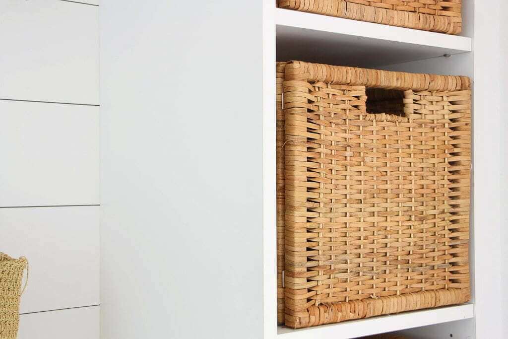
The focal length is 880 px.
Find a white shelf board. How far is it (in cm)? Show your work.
Position in the image: (357, 41)
Edge pixels: (277, 35), (470, 49)
Size in the image = √((470 − 277)² + (49 − 35)²) = 194 px
Actual size ≈ 25.8 cm
Distance = focal length × actual size / size in the image = 880 × 25.8 / 194 = 117.0 cm
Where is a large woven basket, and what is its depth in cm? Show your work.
Position in the image: (372, 191)
Edge pixels: (366, 315), (376, 71)
Size in the image = √((376 − 366)² + (315 − 71)²) = 244 px
Actual size ≈ 31.2 cm
Distance = focal length × actual size / size in the image = 880 × 31.2 / 244 = 112.5 cm
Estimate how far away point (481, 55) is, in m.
1.221
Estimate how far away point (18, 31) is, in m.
1.313
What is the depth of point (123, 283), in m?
1.308
